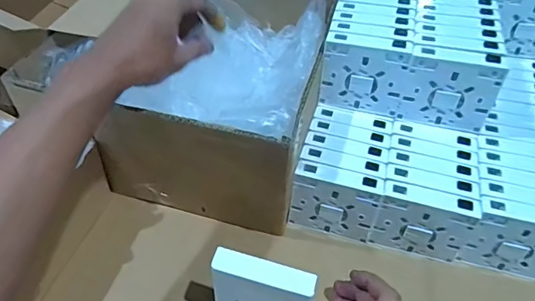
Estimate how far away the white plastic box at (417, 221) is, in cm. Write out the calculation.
Endpoints: (378, 210), (474, 234)
Actual span ~ 9.8 cm
Span in the image = sqrt((474 - 378)**2 + (234 - 210)**2) = 99 px
Focal length ~ 440 px
Depth = focal length * actual span / span in the image = 440 * 9.8 / 99 = 43.6 cm
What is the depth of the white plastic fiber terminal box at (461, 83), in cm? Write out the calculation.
Endpoints: (406, 67), (505, 79)
Actual span ~ 10.3 cm
Span in the image = sqrt((505 - 406)**2 + (79 - 67)**2) = 100 px
Depth = focal length * actual span / span in the image = 440 * 10.3 / 100 = 45.3 cm
